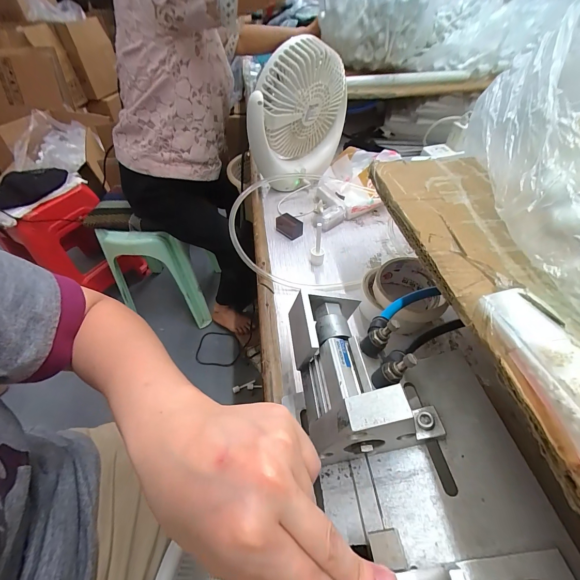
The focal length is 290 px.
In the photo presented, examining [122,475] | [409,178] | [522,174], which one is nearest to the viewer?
[522,174]

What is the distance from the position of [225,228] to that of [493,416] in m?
0.802

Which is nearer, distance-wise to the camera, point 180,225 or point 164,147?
point 164,147

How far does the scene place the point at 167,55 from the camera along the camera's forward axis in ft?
2.107

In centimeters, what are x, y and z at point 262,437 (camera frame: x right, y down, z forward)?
(-1.3, 7.2, 14.4)

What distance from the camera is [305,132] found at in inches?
19.77

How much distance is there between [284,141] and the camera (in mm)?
502

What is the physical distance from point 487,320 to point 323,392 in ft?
0.378

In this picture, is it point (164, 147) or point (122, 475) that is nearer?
point (122, 475)

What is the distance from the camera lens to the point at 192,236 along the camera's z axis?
0.917 metres

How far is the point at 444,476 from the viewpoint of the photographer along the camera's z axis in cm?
19.8

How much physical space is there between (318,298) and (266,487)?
0.535 feet

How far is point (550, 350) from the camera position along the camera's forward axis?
0.455 ft

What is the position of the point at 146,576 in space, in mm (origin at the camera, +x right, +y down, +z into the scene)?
(-156, 312, 320)

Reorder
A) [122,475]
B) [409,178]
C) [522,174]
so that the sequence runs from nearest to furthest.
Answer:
[522,174] < [409,178] < [122,475]

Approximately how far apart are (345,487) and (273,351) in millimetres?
140

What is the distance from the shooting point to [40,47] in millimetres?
1912

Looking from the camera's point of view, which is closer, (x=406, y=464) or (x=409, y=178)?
(x=406, y=464)

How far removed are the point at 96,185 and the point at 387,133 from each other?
117.4cm

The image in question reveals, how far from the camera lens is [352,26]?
599mm

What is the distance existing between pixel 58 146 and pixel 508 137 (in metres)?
1.821

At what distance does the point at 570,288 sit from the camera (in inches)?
6.77

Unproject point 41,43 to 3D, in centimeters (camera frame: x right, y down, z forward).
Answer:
(-161.8, -160.2, 191.5)
